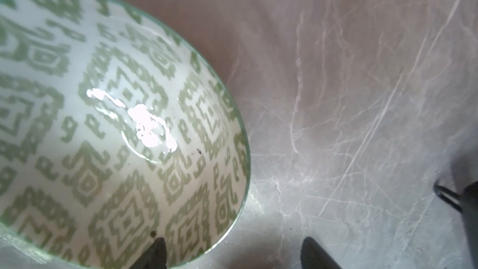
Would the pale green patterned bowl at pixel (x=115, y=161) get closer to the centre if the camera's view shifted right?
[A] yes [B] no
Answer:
[B]
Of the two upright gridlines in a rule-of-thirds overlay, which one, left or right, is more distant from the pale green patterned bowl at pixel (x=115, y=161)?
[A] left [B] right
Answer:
[B]
